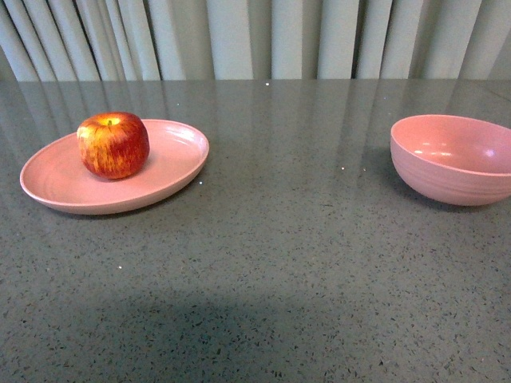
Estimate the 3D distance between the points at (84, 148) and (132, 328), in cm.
19.6
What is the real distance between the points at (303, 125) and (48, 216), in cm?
35.8
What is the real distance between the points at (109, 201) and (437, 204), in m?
0.325
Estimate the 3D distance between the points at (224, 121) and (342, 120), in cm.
19.4
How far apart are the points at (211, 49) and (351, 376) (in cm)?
68.4
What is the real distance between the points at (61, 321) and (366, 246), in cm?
23.9
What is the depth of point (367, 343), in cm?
19.8
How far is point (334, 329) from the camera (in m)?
0.206
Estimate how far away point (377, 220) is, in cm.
29.7
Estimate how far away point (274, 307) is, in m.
0.220
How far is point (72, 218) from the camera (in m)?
0.301
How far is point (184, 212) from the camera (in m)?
0.309
